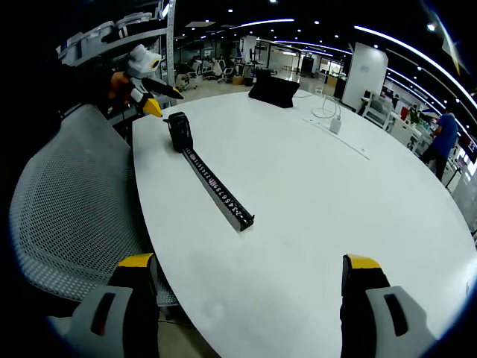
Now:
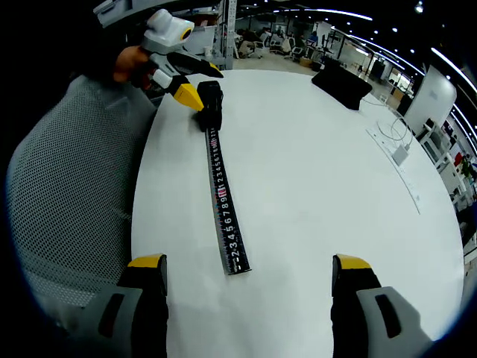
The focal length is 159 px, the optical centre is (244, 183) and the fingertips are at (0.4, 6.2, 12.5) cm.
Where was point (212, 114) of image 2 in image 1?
[185, 139]
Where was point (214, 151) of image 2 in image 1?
[195, 162]
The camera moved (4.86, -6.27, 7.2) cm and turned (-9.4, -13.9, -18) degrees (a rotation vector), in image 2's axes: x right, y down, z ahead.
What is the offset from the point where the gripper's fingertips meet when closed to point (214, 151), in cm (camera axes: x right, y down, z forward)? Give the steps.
In image 1: (195, 162)
Lens distortion: small
With the camera's turn undone = (195, 162) rotated by (9.4, 13.9, 18) degrees = (246, 128)
Shift in x = 246 - 214 = 32 px
Pixels from centre = 246 - 244 = 2 px
Depth = (focal length * move right - pixels from centre * move ahead) / shift = (159 * 4.86 - 2 * 7.2) / 32 = (772.74 - 14.4) / 32 = 758.34 / 32 = 23.7 cm
Right of the camera ≈ -4.6 cm
Down from the camera ≈ -4.9 cm
Offset = (right, down, depth) - fingertips = (-4.6, -4.9, 23.7) - (0.4, 6.2, 12.5) = (-5.0, -11.1, 11.2) cm
Is that point where the fingertips would close? no
